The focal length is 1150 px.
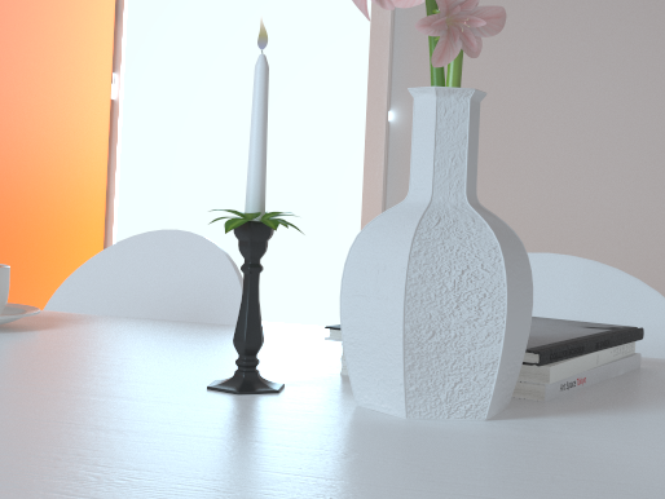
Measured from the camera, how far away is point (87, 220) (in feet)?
12.2

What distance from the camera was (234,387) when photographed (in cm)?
90

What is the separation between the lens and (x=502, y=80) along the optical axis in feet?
11.4

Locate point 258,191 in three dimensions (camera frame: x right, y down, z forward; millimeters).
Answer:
(-58, -46, 908)

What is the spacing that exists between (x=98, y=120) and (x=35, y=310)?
2573 millimetres

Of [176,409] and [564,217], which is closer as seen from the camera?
[176,409]

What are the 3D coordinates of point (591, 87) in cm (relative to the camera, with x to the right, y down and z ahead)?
(78, -49, 339)

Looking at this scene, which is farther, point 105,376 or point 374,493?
point 105,376

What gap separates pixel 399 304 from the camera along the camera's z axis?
2.64ft

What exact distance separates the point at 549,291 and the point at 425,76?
2270mm

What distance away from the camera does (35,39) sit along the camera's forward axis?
11.2ft

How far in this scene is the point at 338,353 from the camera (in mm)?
1141

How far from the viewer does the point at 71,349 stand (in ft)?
3.59

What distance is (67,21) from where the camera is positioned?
355 centimetres

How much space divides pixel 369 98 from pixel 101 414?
2.84 m

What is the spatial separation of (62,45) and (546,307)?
8.33 feet

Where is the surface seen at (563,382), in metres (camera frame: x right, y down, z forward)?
(0.19, 0.11, 0.94)

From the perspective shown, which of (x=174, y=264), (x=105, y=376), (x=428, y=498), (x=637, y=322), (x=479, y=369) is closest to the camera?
(x=428, y=498)

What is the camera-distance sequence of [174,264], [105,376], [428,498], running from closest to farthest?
[428,498]
[105,376]
[174,264]

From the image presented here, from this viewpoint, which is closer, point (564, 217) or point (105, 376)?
point (105, 376)

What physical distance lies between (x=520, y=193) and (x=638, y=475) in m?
2.83

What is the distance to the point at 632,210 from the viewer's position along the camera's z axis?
3.37m

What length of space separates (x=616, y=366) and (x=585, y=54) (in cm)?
248
